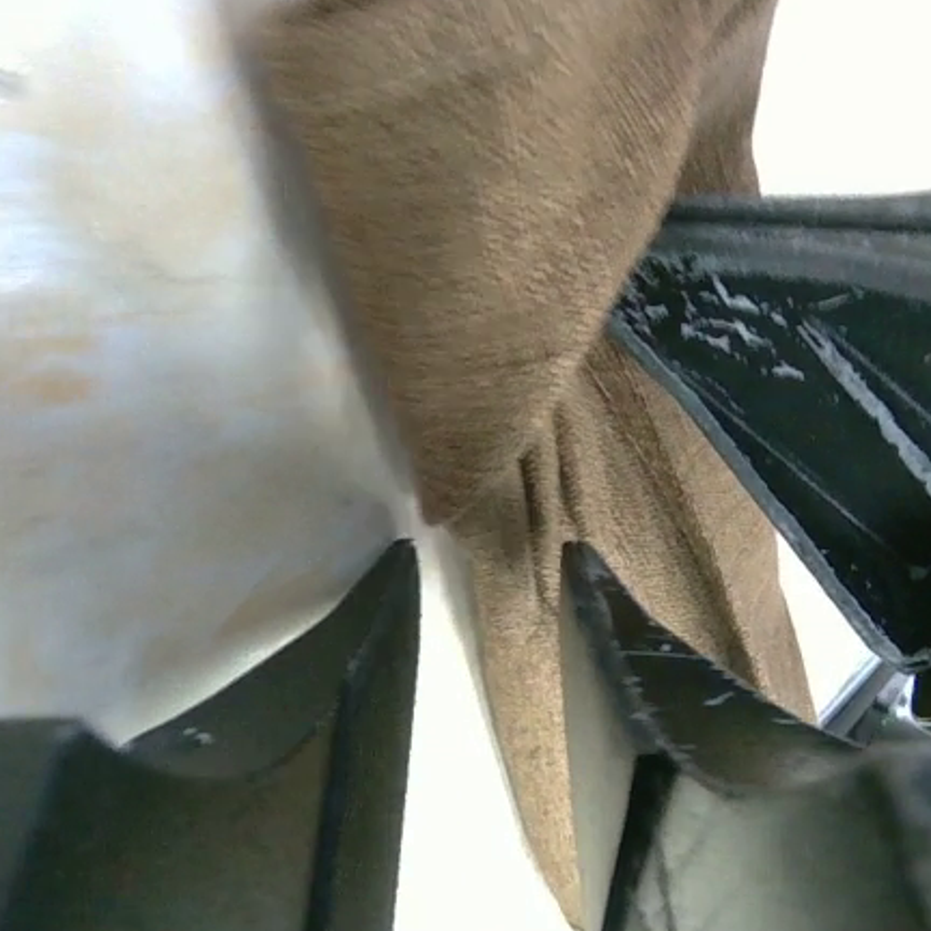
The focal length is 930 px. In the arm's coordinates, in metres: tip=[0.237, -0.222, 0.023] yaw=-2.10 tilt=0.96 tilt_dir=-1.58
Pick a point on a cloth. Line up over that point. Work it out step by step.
Cloth: at (516, 74)
Spot straight below the gripper: (449, 549)
Gap right in the image ~ -0.006 m (measured in the arm's xy plane; from this camera angle, the point appears right of the landing spot)
Gap up in the image ~ 0.074 m
Image right, in the arm's axes = (cos(yaw), sin(yaw)) = (cos(-2.10), sin(-2.10)) = (-0.505, -0.863)
Image up, in the arm's axes = (-sin(yaw), cos(yaw)) = (0.863, -0.505)
Move = gap right * image right + gap up * image up = -0.006 * (-0.505, -0.863) + 0.074 * (0.863, -0.505) = (0.067, -0.032) m
Target = tip + move = (0.237, -0.222) + (0.067, -0.032) = (0.304, -0.254) m
Length of the move = sqrt(0.067**2 + (-0.032)**2) = 0.074 m
Lined up to begin with (within 0.02 m)? 0.074 >= 0.02, so no
